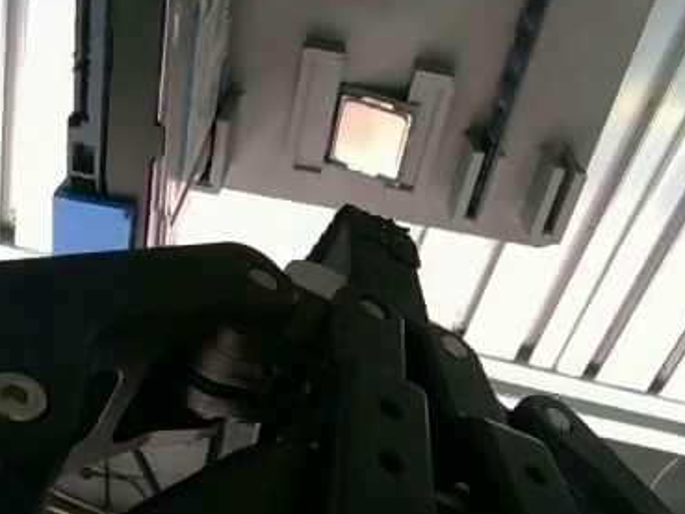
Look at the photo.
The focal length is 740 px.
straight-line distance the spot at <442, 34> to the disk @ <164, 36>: 171 millimeters.
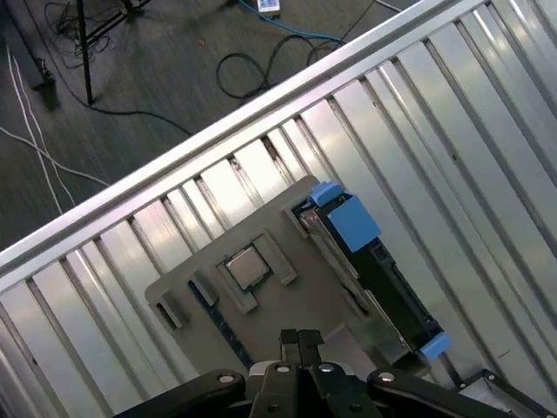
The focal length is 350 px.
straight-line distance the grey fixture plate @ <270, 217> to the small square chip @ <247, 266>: 54 millimeters.
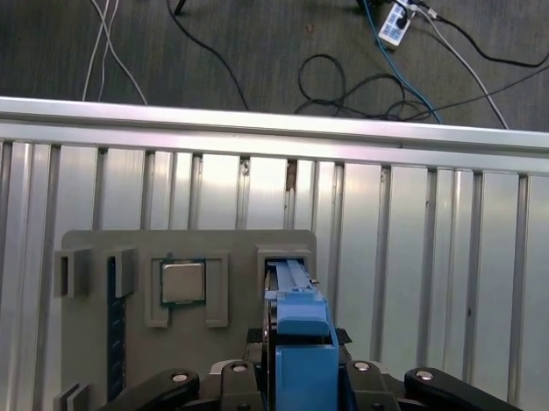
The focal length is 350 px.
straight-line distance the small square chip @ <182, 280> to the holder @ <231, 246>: 47 millimeters.
